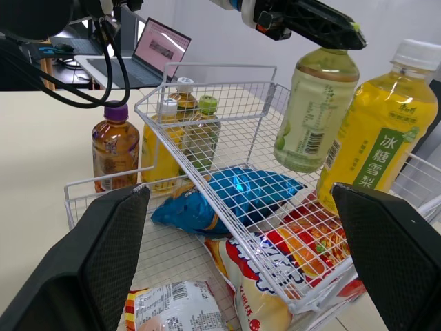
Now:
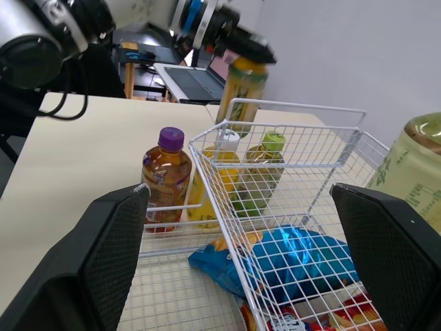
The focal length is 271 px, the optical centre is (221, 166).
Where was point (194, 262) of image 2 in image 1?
[157, 217]
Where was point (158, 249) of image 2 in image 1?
hidden
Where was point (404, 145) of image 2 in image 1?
[297, 77]
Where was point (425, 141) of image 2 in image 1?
[307, 70]
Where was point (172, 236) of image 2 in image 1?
hidden
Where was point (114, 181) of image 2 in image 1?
[62, 166]
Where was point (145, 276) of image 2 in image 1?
hidden
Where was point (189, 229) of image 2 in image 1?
hidden
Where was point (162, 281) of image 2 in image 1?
hidden
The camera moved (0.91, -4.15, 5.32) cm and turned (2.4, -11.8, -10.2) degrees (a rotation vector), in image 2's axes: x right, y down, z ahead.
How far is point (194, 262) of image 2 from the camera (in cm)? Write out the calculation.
In image 1: (157, 217)
Lens distortion: small
Corrected for the turn = (157, 217) rotated by (-2.4, 11.8, 10.2) degrees = (205, 220)
Disparity in y = 220 - 262 = -42 px
Pixels from centre = 220 - 166 = 54 px
Depth = (focal length * move down - pixels from centre * move ahead) / disparity = (271 * (-4.15) - 54 * 5.32) / (-42) = (-1124.65 - 287.28) / (-42) = -1411.93 / (-42) = 33.6 cm
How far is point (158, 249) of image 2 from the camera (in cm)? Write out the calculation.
In image 1: hidden, so can't triangulate
Estimated depth ~ 35.5 cm
